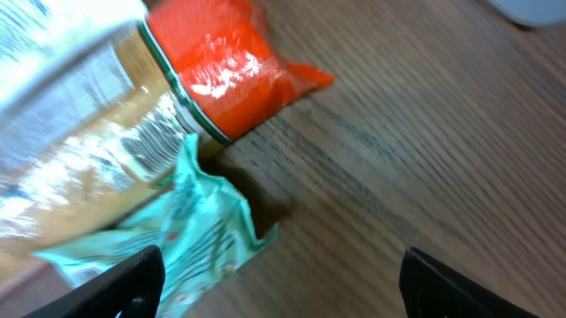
How far are the fingers' ends from the teal packet? Tell me briefly.
About 2.6 inches straight-line.

